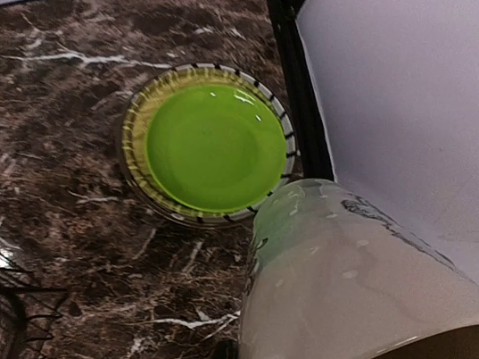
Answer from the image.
Of the mug near column 362, row 320 and the lime-green plate near column 215, row 143, which is a longer way from the camera?
1: the lime-green plate
2: the mug
=> 1
Hey, how wide's the lime-green plate near column 215, row 143?
1: 100 mm
2: 67 mm
3: 148 mm
=> 3
